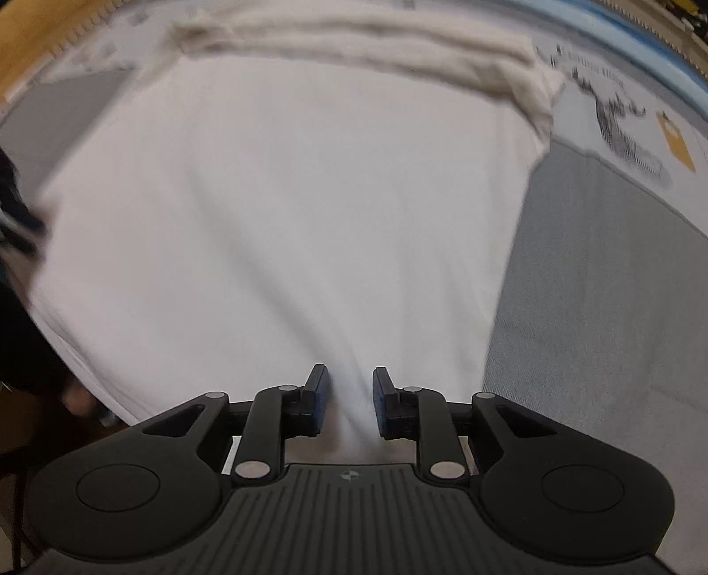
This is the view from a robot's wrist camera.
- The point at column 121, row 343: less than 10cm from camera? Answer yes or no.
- no
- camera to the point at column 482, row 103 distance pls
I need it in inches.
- In camera coordinates, the point at column 482, row 103 has a depth of 9.8in.
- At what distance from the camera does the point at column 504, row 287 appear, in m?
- The camera is separated from the point at column 504, row 287 by 0.188m.
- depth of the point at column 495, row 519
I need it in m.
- The distance from the camera to the point at column 495, row 519 is 0.041m.
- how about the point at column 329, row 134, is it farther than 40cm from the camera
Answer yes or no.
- no
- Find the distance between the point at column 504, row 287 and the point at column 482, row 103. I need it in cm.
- The point at column 504, row 287 and the point at column 482, row 103 sit about 18.4cm from each other.
